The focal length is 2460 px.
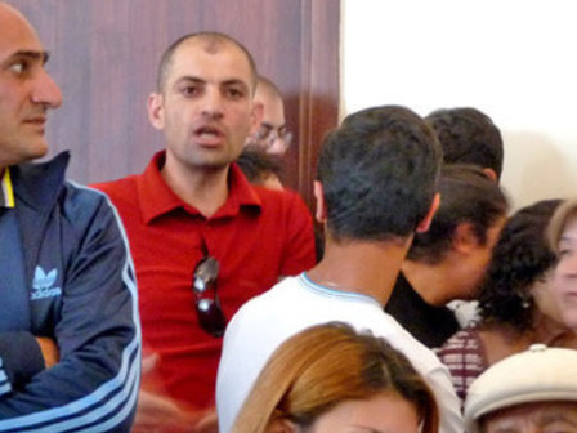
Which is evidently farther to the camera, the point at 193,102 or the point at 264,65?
the point at 264,65

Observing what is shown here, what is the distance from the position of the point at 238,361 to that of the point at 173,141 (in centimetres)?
144

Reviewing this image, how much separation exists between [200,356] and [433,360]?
1.30 m

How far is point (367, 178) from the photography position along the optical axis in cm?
434

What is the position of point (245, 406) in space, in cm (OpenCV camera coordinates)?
(-5, 24, 309)

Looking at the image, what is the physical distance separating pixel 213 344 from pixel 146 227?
1.09ft

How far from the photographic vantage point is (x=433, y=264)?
526 centimetres

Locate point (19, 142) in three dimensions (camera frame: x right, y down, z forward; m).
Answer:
(-0.46, -0.13, 4.23)

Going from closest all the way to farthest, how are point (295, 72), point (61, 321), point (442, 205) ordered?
point (61, 321) < point (442, 205) < point (295, 72)

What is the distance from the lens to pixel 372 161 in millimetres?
4362

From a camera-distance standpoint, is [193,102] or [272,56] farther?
[272,56]

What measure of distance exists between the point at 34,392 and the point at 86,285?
1.00 feet

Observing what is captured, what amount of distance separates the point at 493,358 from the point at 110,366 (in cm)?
102

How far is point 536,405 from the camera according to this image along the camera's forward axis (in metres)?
3.43

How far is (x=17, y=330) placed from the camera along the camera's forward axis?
3967 mm

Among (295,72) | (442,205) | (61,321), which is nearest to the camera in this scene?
(61,321)

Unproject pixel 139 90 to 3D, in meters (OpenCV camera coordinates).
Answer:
(-0.46, -0.39, 7.59)

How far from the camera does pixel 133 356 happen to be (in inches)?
160

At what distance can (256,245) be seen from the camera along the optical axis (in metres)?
5.42

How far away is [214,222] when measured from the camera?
5.42m

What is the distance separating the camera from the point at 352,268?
422 cm

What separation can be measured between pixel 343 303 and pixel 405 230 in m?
0.25

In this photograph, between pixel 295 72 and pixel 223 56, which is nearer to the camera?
pixel 223 56
